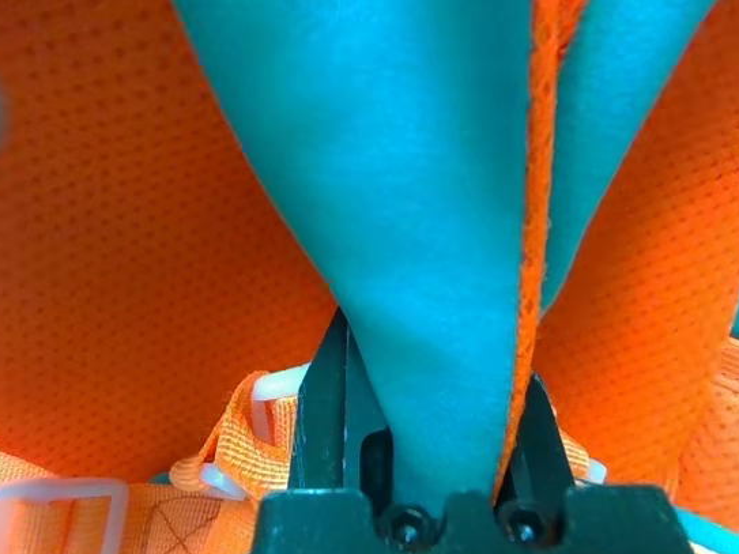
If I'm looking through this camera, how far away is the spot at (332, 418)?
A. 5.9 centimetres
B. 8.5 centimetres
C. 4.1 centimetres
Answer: B
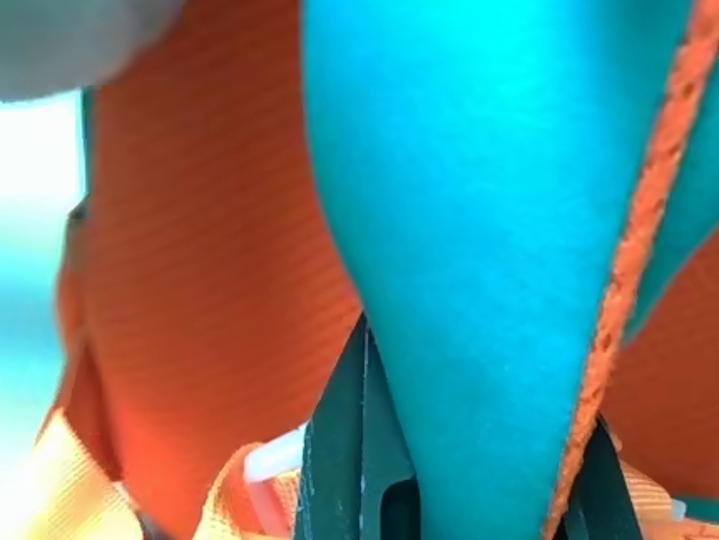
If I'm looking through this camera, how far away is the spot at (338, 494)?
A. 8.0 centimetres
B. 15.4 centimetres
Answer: A
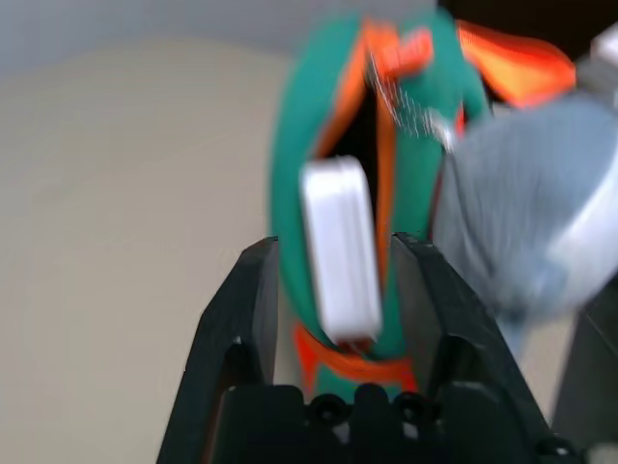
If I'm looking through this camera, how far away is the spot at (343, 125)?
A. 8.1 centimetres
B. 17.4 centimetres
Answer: B
